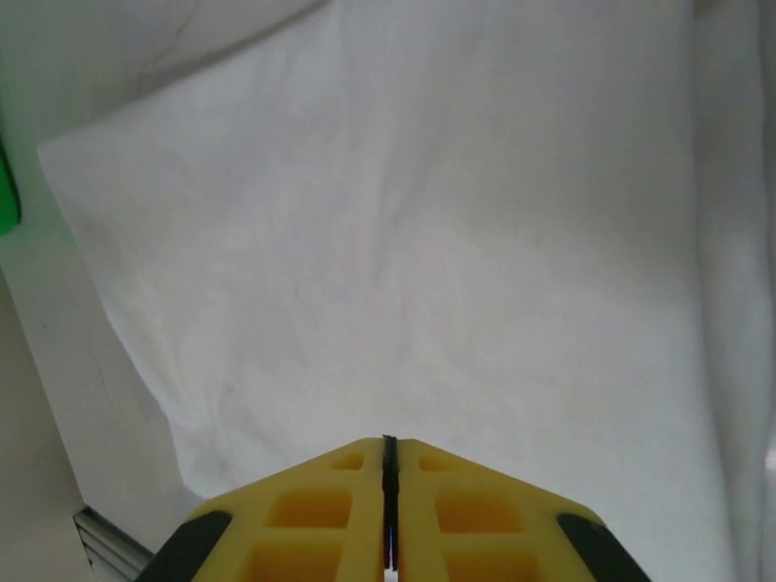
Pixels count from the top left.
Would a 20 cm advance of the TCP along its approach vector fall short of the white cloth at [401, 241]? True or false?
false

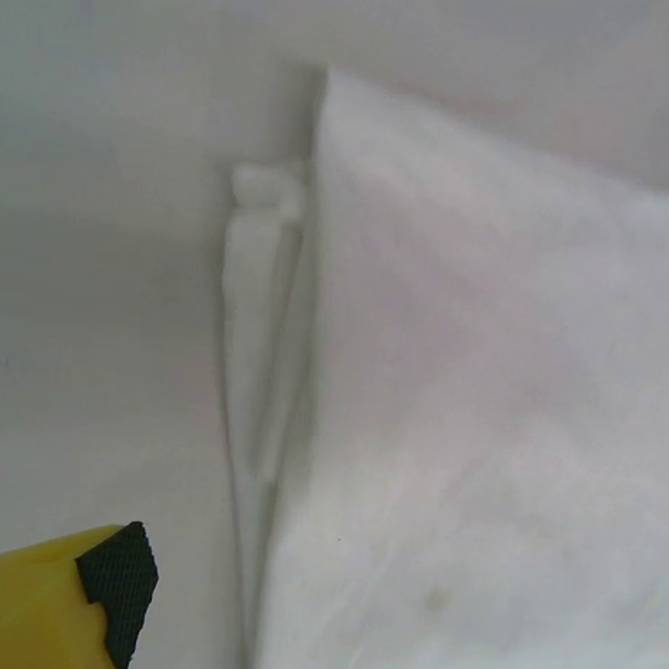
Would a 8 cm advance of the TCP along its approach vector fall short of the white t-shirt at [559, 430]? True or false?
true

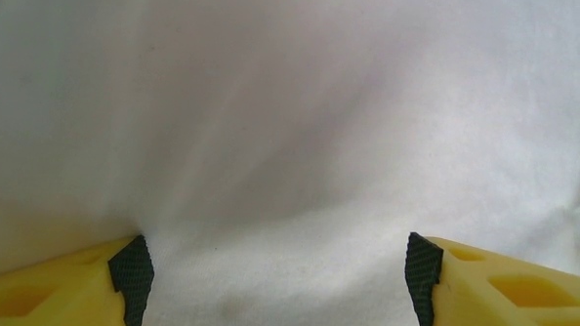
Would a 1 cm advance of the TCP along its approach vector fall short of the white cloth at [268, 76]? True or false?
true

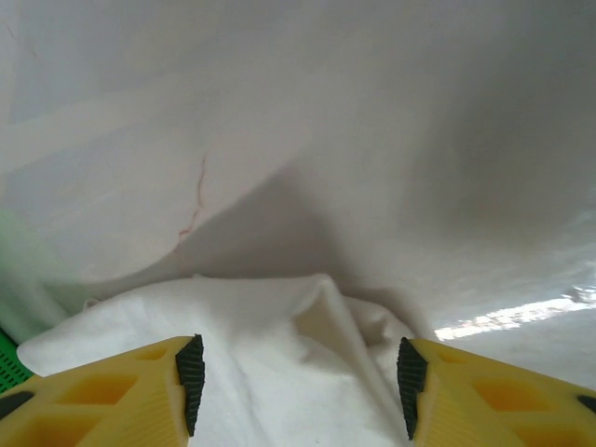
Would a 6.1 cm advance of the TCP along its approach vector fall short of the white t-shirt at [262, 336]? True or false?
false

